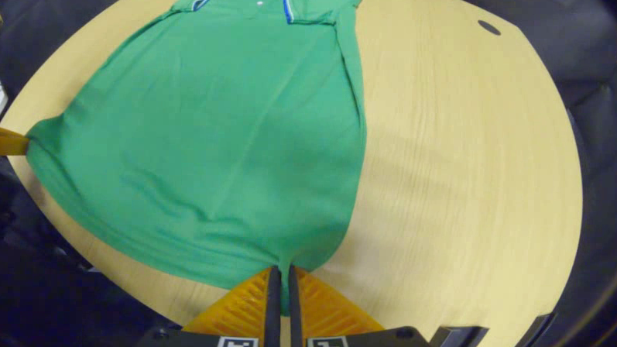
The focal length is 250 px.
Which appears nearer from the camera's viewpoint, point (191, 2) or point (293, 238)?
point (293, 238)

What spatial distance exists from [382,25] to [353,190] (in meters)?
0.270

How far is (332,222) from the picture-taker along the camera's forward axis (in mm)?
176

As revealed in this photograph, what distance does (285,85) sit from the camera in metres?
0.229

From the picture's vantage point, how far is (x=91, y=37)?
0.328 metres

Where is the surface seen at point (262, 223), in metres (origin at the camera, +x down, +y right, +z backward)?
(0.041, -0.033, -0.175)

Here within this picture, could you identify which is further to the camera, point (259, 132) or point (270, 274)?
point (259, 132)

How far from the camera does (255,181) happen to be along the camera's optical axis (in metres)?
0.190

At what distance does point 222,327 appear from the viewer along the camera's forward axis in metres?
0.080

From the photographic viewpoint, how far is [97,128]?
0.705 ft

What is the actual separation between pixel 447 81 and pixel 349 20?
0.509 feet

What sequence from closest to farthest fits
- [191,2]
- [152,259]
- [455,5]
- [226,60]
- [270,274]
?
1. [270,274]
2. [152,259]
3. [226,60]
4. [191,2]
5. [455,5]

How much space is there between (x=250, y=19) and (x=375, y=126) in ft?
0.835

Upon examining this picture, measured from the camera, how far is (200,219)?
17.6 cm

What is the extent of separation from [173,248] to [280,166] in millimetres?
115

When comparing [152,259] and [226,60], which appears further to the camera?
[226,60]

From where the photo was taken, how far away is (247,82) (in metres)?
0.232

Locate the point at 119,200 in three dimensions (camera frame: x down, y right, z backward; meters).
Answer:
(0.031, -0.174, -0.182)

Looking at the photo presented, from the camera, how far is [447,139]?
204 mm

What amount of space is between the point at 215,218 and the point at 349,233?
101mm

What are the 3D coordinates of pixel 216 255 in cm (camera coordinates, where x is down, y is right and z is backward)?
(7.0, -6.6, -16.6)

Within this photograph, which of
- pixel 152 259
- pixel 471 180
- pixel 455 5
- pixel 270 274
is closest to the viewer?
pixel 270 274

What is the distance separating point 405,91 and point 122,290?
0.351 m
